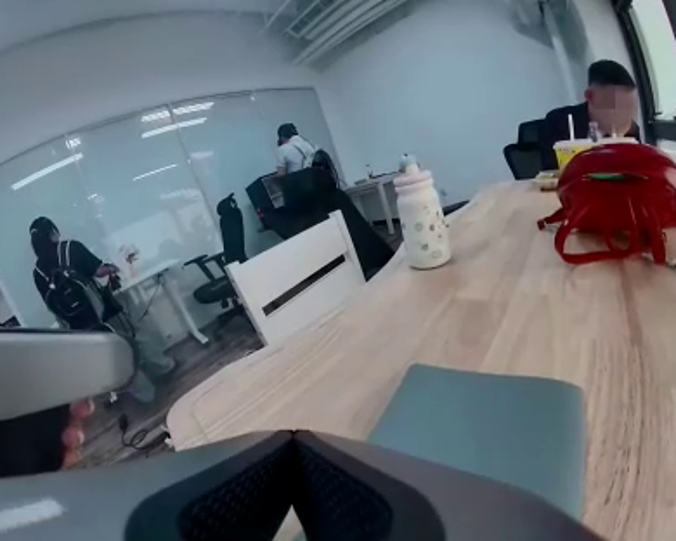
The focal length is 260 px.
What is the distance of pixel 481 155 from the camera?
9.316 feet

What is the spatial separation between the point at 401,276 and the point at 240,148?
303.5 centimetres

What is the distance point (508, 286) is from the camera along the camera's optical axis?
1.106 feet

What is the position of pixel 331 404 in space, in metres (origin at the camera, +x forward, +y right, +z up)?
(0.233, -0.003, -0.129)

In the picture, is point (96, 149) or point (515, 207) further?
point (96, 149)

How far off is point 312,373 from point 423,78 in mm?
3668

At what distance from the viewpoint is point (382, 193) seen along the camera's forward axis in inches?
136.98

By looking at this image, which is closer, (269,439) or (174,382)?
(269,439)

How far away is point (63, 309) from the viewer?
107.0 centimetres

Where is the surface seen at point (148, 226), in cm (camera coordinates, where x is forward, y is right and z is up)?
(213.8, -181.6, 47.7)

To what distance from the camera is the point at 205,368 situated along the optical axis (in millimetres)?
1709

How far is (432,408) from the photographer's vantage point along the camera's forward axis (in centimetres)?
19.4

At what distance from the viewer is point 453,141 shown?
2.974m

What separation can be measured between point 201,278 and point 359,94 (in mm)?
3219

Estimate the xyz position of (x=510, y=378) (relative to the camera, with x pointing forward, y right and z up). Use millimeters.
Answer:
(196, 149, -87)

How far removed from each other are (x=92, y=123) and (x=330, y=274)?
2851 mm

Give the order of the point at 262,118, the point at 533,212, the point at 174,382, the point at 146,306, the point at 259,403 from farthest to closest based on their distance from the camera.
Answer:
the point at 262,118, the point at 146,306, the point at 174,382, the point at 533,212, the point at 259,403

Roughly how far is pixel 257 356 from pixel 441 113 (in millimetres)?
3518

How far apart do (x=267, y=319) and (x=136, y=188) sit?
2.523 metres

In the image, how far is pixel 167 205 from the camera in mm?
2269

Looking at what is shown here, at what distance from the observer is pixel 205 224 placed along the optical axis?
100.91 inches

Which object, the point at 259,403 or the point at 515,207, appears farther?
the point at 515,207

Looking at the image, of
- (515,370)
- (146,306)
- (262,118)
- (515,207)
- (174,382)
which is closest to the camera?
(515,370)
